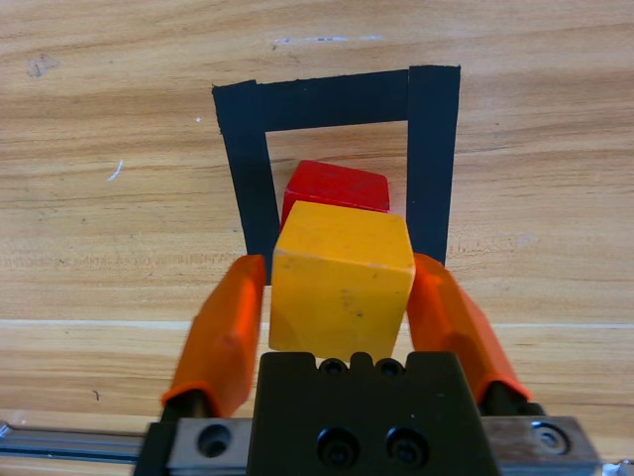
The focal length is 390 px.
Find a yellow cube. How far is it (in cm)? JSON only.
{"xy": [342, 280], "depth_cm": 11.4}
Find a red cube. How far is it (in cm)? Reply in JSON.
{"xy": [318, 182], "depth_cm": 15.4}
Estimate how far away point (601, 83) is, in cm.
14.8
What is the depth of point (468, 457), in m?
0.063
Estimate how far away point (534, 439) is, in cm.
7.4
